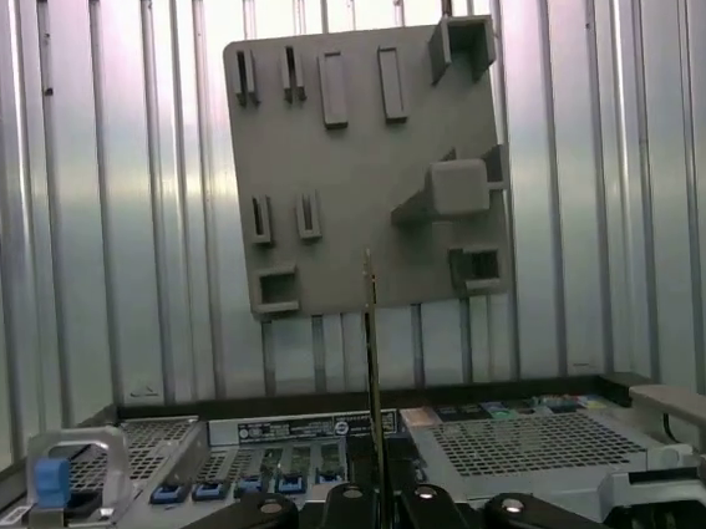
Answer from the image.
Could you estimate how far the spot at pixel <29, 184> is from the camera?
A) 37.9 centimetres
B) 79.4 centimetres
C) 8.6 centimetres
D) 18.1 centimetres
A
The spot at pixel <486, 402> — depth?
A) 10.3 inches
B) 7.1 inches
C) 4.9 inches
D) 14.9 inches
D
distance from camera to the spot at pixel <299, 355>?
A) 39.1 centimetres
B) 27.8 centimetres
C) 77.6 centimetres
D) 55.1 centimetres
A
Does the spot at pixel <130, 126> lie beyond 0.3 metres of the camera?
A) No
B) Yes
B
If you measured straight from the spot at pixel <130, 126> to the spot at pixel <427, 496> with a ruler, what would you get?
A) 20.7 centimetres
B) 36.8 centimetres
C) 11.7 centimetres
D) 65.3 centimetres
B
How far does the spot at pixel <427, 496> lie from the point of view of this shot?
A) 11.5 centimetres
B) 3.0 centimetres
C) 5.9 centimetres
A
